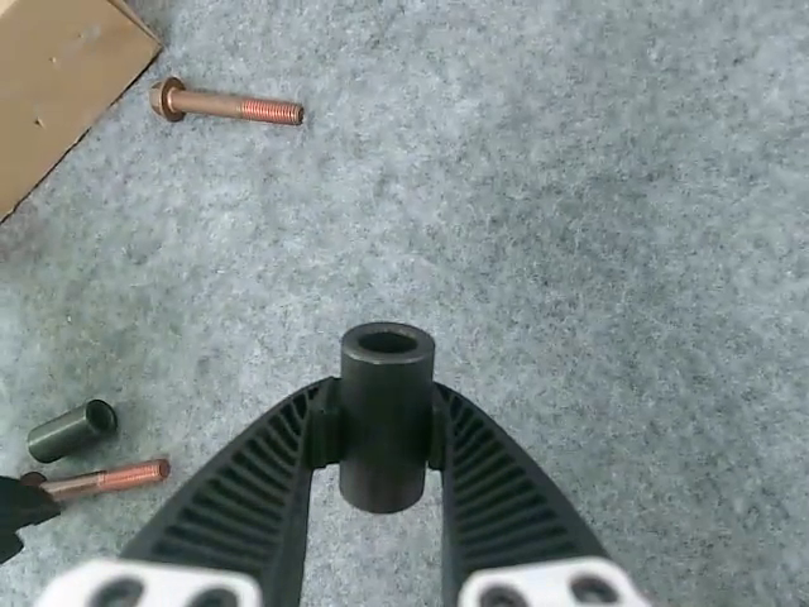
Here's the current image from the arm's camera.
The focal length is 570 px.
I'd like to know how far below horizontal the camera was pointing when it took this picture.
72 degrees
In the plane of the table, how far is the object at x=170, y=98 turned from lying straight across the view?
9 degrees
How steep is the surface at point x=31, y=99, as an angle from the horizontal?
89 degrees
